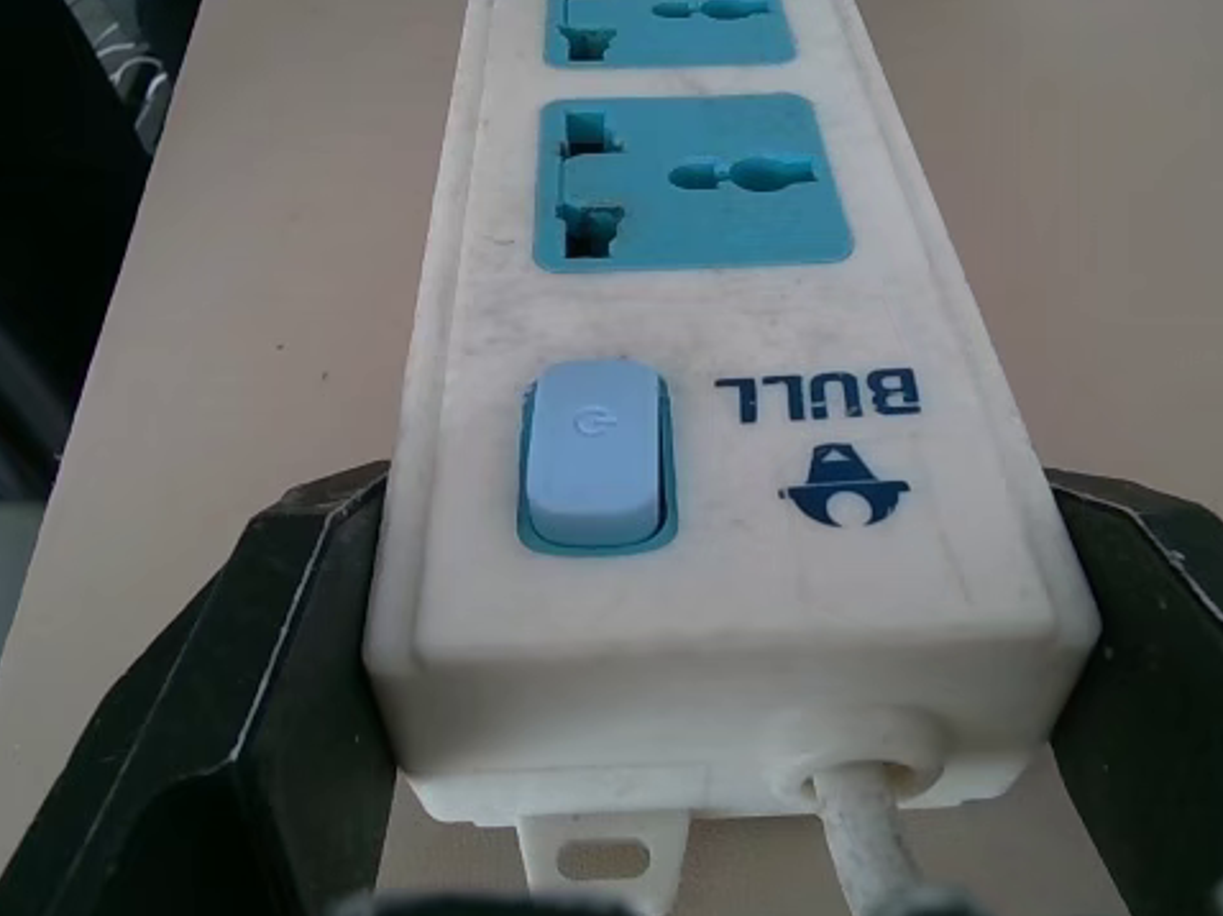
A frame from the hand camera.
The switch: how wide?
10 mm.
